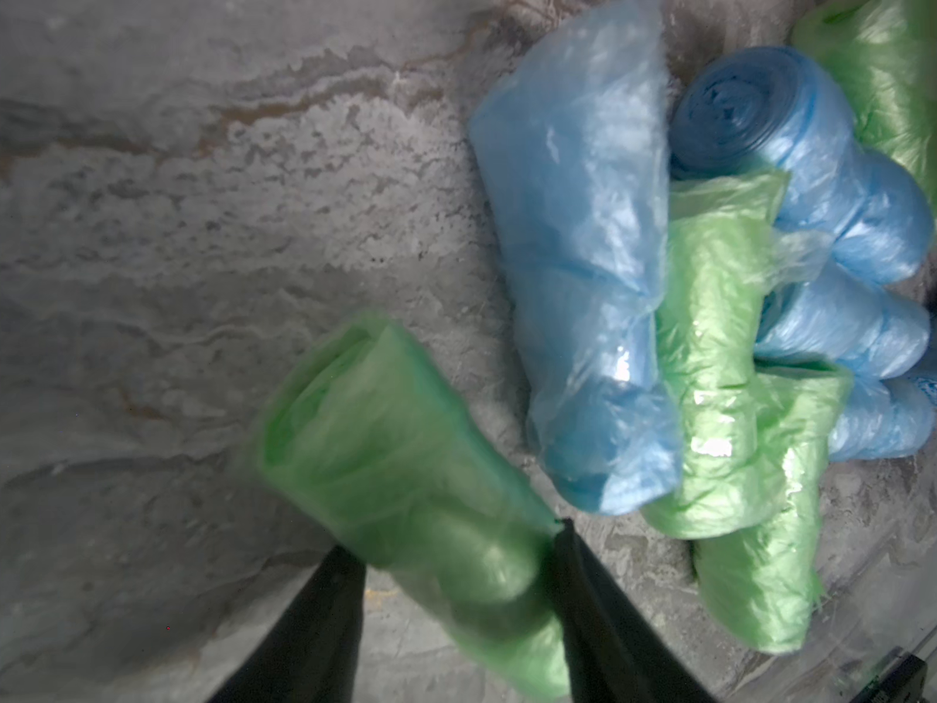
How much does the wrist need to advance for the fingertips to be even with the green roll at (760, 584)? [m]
roughly 0.027 m
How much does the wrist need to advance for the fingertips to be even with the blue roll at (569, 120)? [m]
roughly 0.024 m
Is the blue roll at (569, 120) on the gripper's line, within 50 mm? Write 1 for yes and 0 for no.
0
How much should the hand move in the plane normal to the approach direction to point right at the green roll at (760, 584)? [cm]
11.0 cm right, 5.4 cm down
